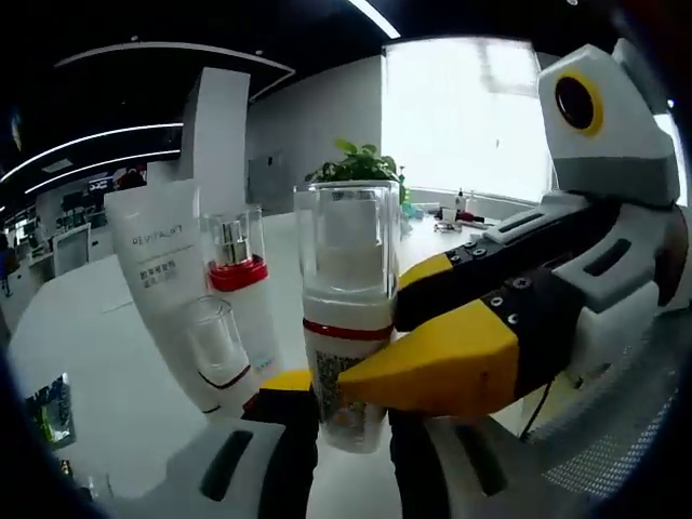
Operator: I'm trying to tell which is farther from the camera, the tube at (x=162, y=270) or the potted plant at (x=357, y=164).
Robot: The potted plant
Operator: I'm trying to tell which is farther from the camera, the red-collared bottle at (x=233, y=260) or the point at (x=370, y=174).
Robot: The point at (x=370, y=174)
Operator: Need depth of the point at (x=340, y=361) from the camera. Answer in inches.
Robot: About 3 in
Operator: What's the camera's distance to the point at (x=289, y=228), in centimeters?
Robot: About 88 cm
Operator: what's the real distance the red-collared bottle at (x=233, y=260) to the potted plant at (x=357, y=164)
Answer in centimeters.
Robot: About 76 cm
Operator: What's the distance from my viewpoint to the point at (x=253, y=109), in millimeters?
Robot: About 3151 mm
